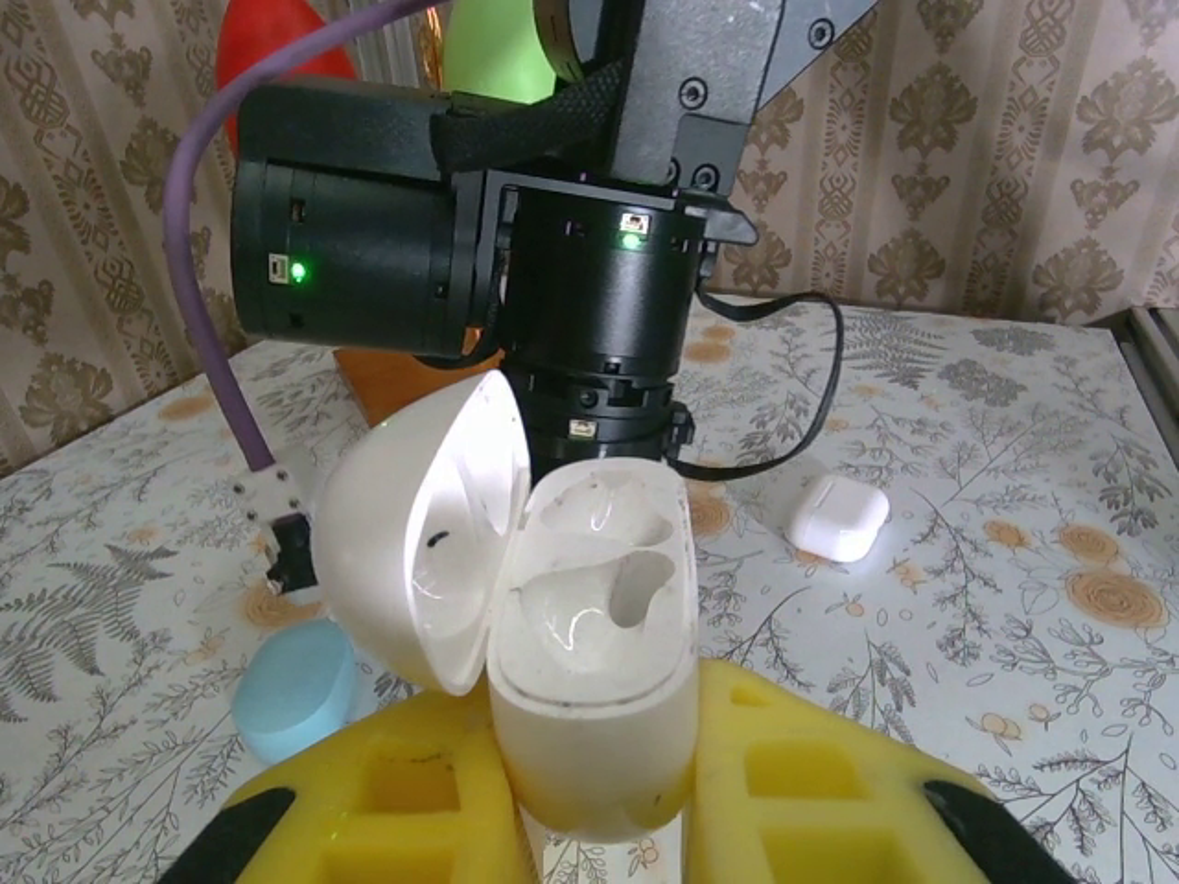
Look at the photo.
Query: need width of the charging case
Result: about 1.8 inches
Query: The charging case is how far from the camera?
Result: about 2.9 inches
